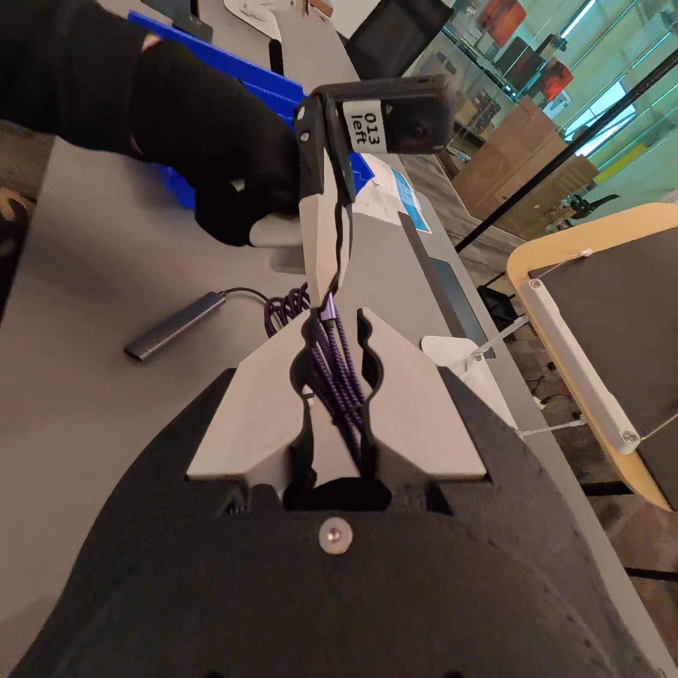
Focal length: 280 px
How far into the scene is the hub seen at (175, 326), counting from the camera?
Approximately 27.5 centimetres.
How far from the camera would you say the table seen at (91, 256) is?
Approximately 27.8 centimetres.
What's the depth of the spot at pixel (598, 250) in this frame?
Approximately 37.4 centimetres.
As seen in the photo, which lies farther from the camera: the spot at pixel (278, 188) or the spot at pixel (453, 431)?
The spot at pixel (278, 188).
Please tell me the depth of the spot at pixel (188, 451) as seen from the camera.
Approximately 6.8 centimetres.
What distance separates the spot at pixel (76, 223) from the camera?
Approximately 28.6 centimetres.
